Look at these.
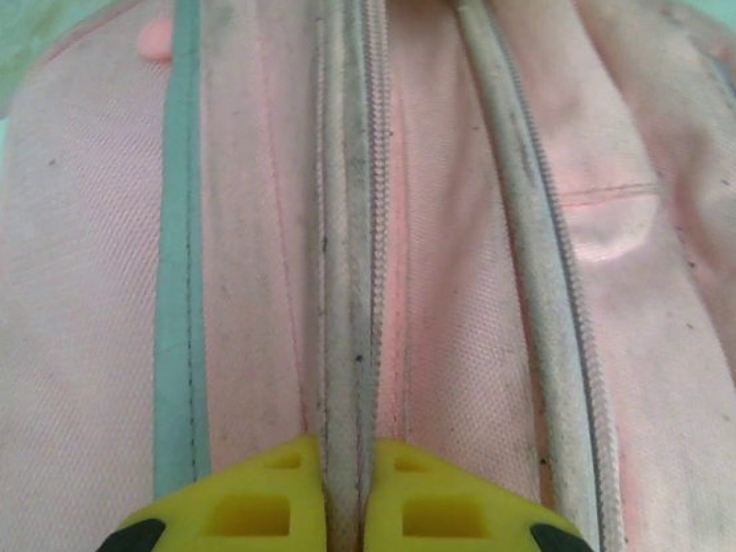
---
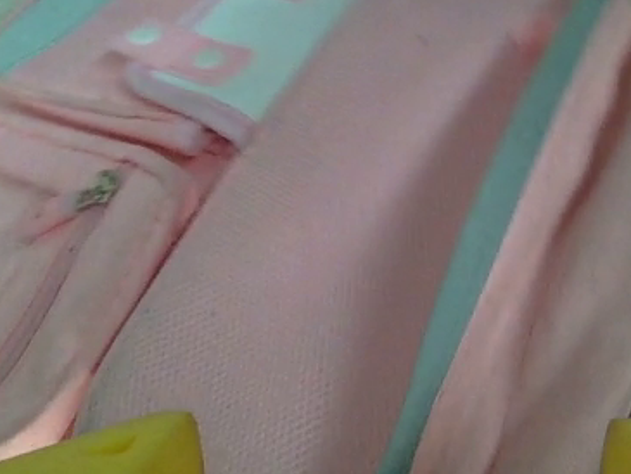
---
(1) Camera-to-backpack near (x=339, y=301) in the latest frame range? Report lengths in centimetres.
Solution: About 18.7 centimeters
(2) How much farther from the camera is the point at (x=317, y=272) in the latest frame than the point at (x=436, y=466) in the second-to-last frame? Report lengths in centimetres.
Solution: 11.3 centimeters
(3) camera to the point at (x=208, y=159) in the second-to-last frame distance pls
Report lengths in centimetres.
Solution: About 14.9 centimeters
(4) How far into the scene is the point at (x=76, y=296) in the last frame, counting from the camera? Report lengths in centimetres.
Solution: About 22.1 centimeters
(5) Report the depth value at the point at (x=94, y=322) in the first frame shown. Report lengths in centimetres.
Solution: About 14.8 centimeters
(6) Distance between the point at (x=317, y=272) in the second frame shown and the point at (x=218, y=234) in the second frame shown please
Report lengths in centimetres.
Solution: About 3.5 centimeters
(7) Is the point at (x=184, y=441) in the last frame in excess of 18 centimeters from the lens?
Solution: No
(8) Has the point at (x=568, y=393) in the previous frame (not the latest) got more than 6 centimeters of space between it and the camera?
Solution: Yes
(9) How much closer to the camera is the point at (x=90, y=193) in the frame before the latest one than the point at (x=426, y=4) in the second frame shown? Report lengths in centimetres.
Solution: 7.6 centimeters
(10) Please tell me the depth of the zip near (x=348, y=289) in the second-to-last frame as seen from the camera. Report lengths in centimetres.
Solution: About 9.2 centimeters
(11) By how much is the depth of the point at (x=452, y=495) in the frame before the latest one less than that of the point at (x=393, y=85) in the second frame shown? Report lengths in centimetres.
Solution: 15.0 centimeters
